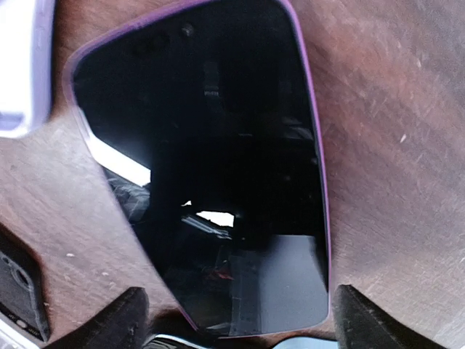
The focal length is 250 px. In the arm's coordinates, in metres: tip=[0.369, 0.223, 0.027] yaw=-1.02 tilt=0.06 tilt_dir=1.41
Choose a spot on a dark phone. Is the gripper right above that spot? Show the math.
Dark phone: at (199, 123)
Going straight down, the gripper lands at: (241, 285)
Error right in the picture ≈ -0.012 m
Error up in the picture ≈ 0.072 m
Picture right, in the arm's axes = (cos(yaw), sin(yaw)) = (cos(-1.02), sin(-1.02)) = (0.523, -0.852)
Picture up, in the arm's axes = (-sin(yaw), cos(yaw)) = (0.852, 0.523)
Move = error right * picture right + error up * picture up = -0.012 * (0.523, -0.852) + 0.072 * (0.852, 0.523) = (0.055, 0.048) m
New position = tip + move = (0.369, 0.223) + (0.055, 0.048) = (0.424, 0.271) m
Distance to move = sqrt(0.055^2 + 0.048^2) = 0.073 m
Lined up (within 0.02 m)? 0.073 >= 0.02, so no
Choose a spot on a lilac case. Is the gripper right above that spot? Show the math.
Lilac case: at (158, 14)
Going straight down, the gripper lands at: (241, 285)
Error right in the picture ≈ -0.024 m
Error up in the picture ≈ 0.108 m
Picture right, in the arm's axes = (cos(yaw), sin(yaw)) = (cos(-1.02), sin(-1.02)) = (0.523, -0.852)
Picture up, in the arm's axes = (-sin(yaw), cos(yaw)) = (0.852, 0.523)
Move = error right * picture right + error up * picture up = -0.024 * (0.523, -0.852) + 0.108 * (0.852, 0.523) = (0.079, 0.077) m
New position = tip + move = (0.369, 0.223) + (0.079, 0.077) = (0.448, 0.300) m
Distance to move = sqrt(0.079^2 + 0.077^2) = 0.110 m
Lined up (within 0.02 m)? 0.110 >= 0.02, so no
